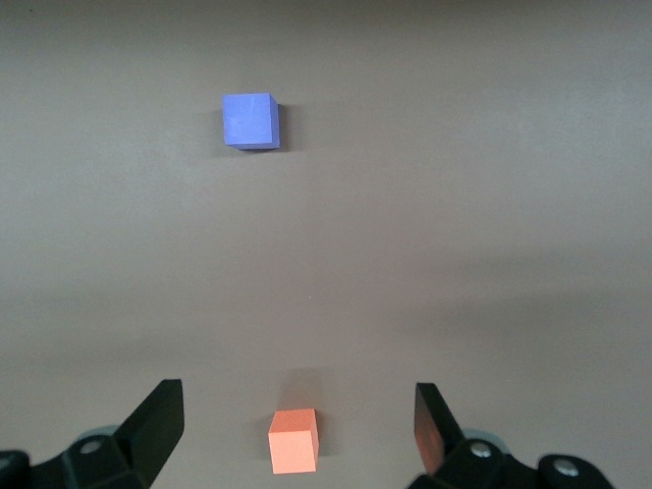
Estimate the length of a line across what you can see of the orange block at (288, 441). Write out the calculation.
True span ≈ 6.7 cm
Edge pixels: (269, 443), (317, 439)
Span in pixels = sqrt((317 - 269)^2 + (443 - 439)^2) = 48 px
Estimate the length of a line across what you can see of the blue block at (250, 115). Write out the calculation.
True span ≈ 6.6 cm
Edge pixels: (249, 94), (252, 149)
Span in pixels = sqrt((252 - 249)^2 + (149 - 94)^2) = 55 px
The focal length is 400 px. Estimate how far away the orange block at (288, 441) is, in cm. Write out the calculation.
Depth = focal length * true span / span in pixels = 400 * 6.7 / 48 = 55.8 cm
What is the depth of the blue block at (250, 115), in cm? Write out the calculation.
Depth = focal length * true span / span in pixels = 400 * 6.6 / 55 = 48.0 cm
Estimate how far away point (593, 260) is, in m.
0.55
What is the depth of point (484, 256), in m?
0.56
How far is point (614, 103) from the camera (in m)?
0.52
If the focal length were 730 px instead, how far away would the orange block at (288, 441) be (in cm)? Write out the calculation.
Depth = focal length * true span / span in pixels = 730 * 6.7 / 48 = 101.9 cm
